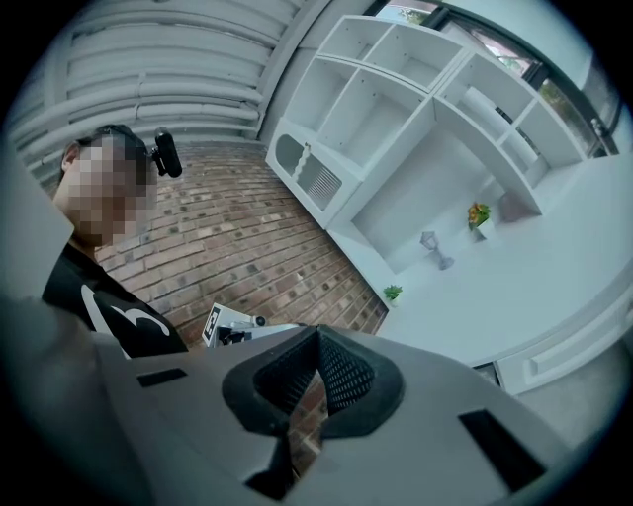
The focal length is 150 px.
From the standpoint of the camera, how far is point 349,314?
0.688m

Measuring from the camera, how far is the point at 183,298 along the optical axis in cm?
39.1

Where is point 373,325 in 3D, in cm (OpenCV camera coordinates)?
(29.4, 38.4, 71.6)

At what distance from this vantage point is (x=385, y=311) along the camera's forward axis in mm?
817

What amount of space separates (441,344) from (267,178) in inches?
49.15

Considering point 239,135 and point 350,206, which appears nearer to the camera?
point 350,206

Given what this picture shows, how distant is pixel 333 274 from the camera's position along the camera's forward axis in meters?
0.790

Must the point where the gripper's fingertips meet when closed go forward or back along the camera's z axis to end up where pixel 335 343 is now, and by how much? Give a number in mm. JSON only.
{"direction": "back", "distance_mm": 25}

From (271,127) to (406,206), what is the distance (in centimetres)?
146.1

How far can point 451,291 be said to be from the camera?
39.6 cm

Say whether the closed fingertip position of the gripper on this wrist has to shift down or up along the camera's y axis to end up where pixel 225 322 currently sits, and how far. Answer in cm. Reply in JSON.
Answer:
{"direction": "down", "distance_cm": 5.2}

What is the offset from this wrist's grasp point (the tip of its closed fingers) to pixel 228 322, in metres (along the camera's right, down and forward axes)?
(-0.128, 0.054, 0.091)

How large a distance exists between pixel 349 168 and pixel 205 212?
2.252 feet

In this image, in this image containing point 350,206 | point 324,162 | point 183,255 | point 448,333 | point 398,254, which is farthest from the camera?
point 398,254

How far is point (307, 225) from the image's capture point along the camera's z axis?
90.7 cm

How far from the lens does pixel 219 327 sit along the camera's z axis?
178mm

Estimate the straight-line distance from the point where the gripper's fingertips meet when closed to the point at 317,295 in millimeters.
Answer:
581

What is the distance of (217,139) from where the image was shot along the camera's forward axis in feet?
3.352

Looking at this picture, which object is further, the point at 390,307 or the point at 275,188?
the point at 275,188

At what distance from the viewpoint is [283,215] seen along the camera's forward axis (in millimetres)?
857

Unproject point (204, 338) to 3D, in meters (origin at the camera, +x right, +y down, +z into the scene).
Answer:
(-0.186, 0.141, 0.192)

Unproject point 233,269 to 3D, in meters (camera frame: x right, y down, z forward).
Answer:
(-0.329, 0.066, 0.545)

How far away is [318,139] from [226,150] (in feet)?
2.924

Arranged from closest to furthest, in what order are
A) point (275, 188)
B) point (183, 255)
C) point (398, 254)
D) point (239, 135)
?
point (183, 255), point (398, 254), point (275, 188), point (239, 135)

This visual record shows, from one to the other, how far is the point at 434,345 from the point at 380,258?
0.603 meters

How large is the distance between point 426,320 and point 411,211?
556 mm
